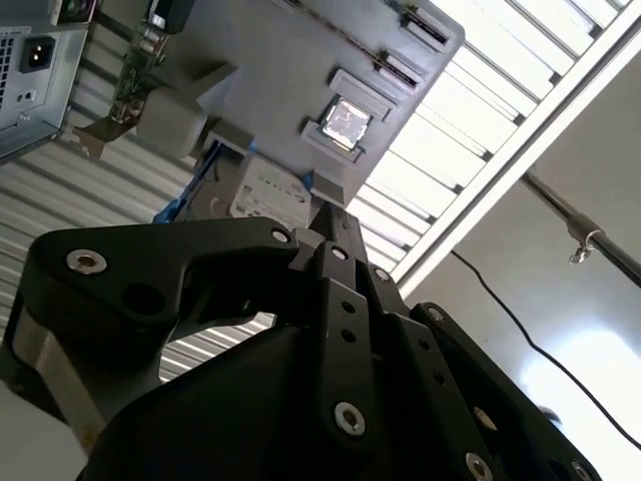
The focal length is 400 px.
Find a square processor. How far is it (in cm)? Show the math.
Position in the image: (346, 122)
Opposite edges: (328, 113), (363, 135)
Size in pixels = √((363 - 328)² + (135 - 113)²) = 41 px
True size ≈ 3.6 cm
Distance = focal length × true size / size in pixels = 400 × 3.6 / 41 = 35.1 cm
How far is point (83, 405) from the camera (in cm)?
6.2
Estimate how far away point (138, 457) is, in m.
0.050
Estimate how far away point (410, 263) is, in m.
0.424
